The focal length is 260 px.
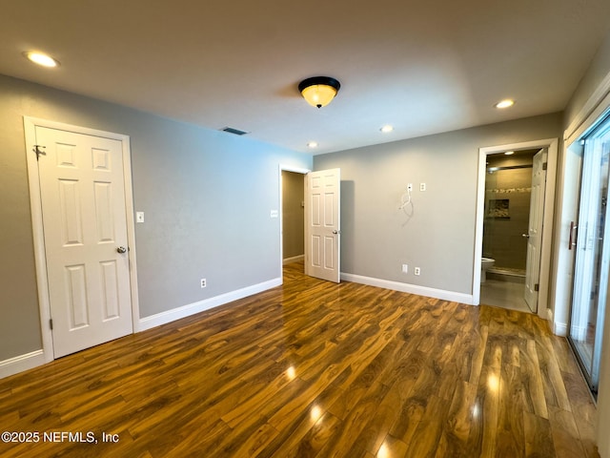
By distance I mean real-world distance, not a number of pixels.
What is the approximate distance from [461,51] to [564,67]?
920 mm

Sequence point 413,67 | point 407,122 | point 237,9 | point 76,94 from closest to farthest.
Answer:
point 237,9
point 413,67
point 76,94
point 407,122

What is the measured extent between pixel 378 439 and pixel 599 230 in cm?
252

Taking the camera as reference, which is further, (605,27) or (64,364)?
(64,364)

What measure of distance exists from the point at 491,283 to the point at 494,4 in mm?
4594

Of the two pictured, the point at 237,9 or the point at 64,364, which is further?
the point at 64,364

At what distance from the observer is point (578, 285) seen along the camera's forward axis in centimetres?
242

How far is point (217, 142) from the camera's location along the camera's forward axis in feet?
11.3

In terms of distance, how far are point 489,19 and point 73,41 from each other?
8.19 feet

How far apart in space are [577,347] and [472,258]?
1.35 metres

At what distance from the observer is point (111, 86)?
2.20 meters

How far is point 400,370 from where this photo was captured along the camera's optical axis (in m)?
2.10

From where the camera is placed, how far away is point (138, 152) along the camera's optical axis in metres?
2.74

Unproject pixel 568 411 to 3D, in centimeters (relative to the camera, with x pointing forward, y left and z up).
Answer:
(166, -169, -117)

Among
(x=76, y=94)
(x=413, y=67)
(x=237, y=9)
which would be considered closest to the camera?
(x=237, y=9)

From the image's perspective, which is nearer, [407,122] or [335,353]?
[335,353]

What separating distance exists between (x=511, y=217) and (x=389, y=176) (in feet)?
9.81

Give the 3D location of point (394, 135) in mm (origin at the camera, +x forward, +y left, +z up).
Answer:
(3734, -1293, 1362)

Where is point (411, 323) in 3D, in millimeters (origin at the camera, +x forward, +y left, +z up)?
(2943, -1215, -1084)

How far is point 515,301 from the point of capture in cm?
371

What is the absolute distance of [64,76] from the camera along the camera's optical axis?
2.04m

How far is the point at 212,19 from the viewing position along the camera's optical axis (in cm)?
145

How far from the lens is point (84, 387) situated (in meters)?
1.93
